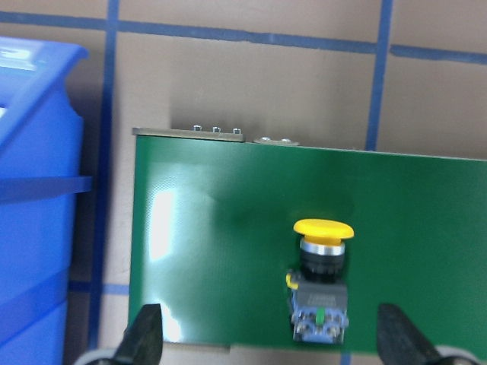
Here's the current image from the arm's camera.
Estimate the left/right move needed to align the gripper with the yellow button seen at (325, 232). Right 4.2 centimetres.
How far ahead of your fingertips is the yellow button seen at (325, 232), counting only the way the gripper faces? 8.6 centimetres.
